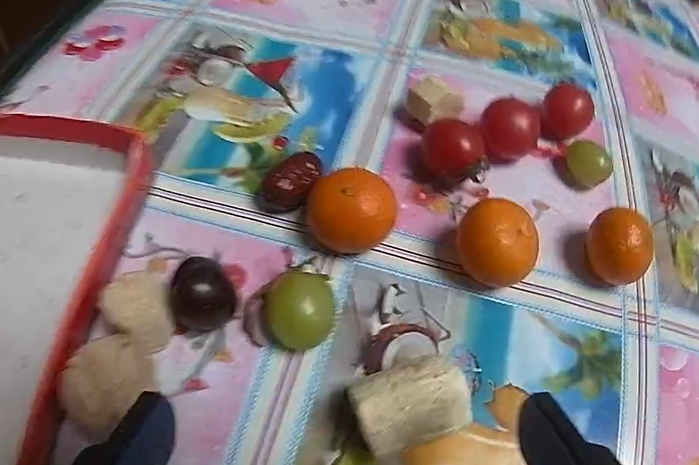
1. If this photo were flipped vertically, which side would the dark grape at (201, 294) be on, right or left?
left
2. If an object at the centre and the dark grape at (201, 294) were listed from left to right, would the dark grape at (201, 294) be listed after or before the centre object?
before
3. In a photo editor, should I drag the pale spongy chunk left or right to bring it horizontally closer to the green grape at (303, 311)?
left
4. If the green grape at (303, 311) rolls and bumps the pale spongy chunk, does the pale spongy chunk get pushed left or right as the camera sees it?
right
